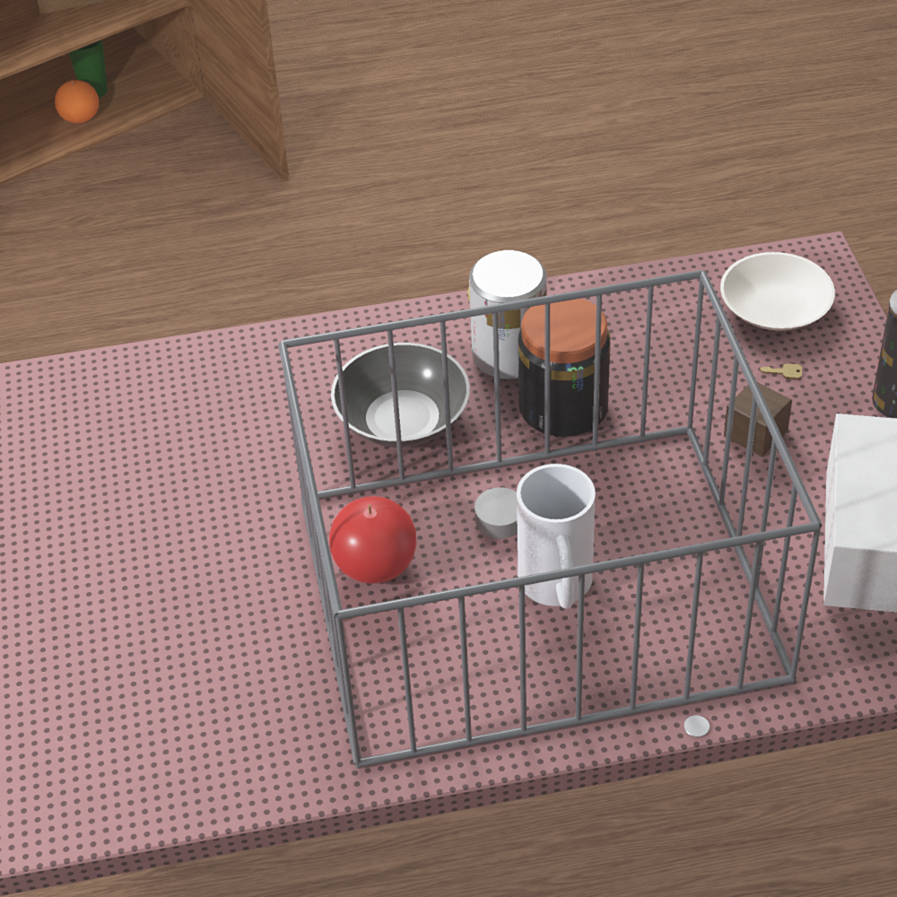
(1) Camera distance of the mug @ (555, 536)?
A. 0.81 m
B. 1.54 m
Solution: B. 1.54 m
(2) I'm wondering how far the coin @ (696, 726) is from the bowl @ (777, 291).
A. 0.13 m
B. 1.13 m
C. 0.54 m
D. 0.26 m
Solution: C. 0.54 m
(3) what is distance of the coin @ (696, 726) to the camera
A. 1.51 m
B. 0.81 m
Solution: A. 1.51 m
(4) What distance is the cap @ (497, 512) from the camera at?
A. 2.33 m
B. 1.66 m
Solution: B. 1.66 m
(5) Hey, which is nearer the camera, the point at (753, 588) or the point at (477, 281)?
A. the point at (477, 281)
B. the point at (753, 588)
Solution: B. the point at (753, 588)
(6) Tell me the distance from the camera to the bowl @ (777, 291).
A. 8.89 m
B. 4.08 m
C. 1.87 m
D. 19.39 m
Solution: C. 1.87 m
(7) What's the distance to the point at (448, 422) from the camera position?
A. 1.66 m
B. 0.90 m
Solution: A. 1.66 m
